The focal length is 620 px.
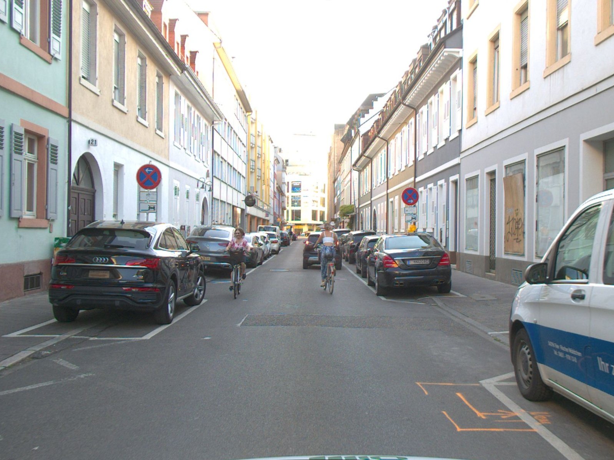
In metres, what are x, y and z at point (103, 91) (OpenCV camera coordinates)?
(-5.83, -3.81, 17.95)

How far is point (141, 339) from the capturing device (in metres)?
8.92

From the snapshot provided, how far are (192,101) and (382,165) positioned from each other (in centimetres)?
1975

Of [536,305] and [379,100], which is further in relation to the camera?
[379,100]

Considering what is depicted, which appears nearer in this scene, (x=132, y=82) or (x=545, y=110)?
(x=545, y=110)

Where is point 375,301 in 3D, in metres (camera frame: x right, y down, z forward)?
(1.58, 1.57, 14.18)

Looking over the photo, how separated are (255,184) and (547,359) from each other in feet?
225

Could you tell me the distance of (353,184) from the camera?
244 feet

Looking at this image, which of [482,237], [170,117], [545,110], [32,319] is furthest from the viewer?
[170,117]

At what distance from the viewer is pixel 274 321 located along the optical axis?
35.1ft

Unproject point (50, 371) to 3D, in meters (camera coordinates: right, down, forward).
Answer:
(-2.81, 1.48, 6.90)

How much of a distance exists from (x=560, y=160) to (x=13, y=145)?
12153 millimetres

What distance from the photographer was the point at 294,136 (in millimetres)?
35341

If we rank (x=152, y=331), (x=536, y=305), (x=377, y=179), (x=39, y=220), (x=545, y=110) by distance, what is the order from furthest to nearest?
(x=377, y=179) → (x=545, y=110) → (x=39, y=220) → (x=152, y=331) → (x=536, y=305)

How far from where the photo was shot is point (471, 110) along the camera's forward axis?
21931 millimetres

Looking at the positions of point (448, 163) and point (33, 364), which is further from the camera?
point (448, 163)

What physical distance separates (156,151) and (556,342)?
2095 cm

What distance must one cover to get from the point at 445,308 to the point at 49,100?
32.3 ft

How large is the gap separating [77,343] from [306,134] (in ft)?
91.4

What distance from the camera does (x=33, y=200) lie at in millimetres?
13971

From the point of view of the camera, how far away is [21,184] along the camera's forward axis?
1278cm

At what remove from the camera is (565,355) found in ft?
16.3

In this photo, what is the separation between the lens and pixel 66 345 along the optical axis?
8.36m
